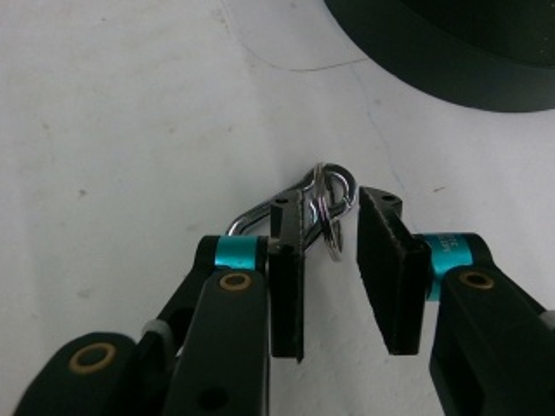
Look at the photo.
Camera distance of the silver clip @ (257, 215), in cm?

12.4 cm.

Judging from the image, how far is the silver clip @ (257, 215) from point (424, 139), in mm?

66 mm.

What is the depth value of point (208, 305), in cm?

6.1 cm.

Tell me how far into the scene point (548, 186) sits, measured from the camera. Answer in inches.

5.2 in.

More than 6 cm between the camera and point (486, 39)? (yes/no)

Yes.

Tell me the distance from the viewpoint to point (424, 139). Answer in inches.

5.3 in.

